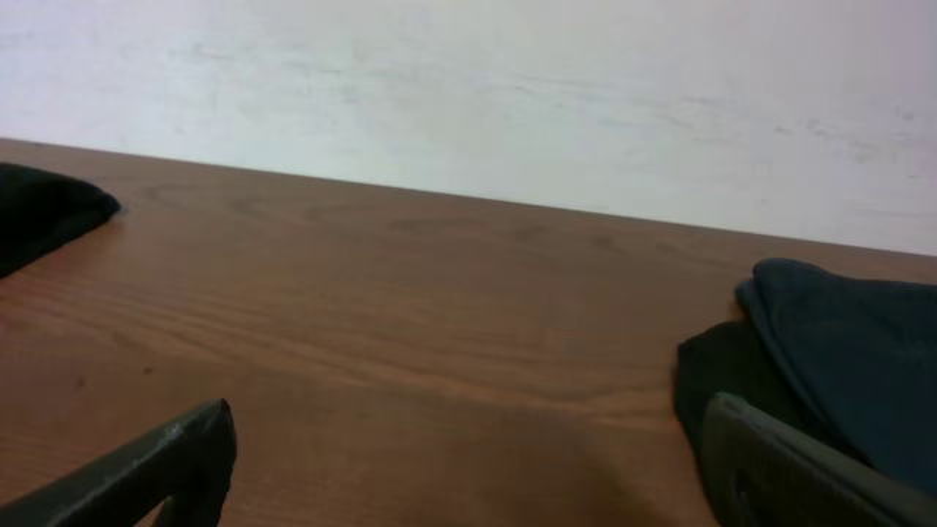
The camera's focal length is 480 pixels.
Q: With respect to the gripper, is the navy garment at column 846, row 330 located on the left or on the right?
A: Right, that's it.
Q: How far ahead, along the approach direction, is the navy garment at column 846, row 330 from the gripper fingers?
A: Close to 9.0in.
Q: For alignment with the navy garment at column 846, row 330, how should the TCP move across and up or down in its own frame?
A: Shift 11.2in to the right and 4.8in down.
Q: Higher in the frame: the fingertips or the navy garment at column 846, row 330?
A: The navy garment at column 846, row 330 is higher in the frame.
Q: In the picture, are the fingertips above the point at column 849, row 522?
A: Yes.
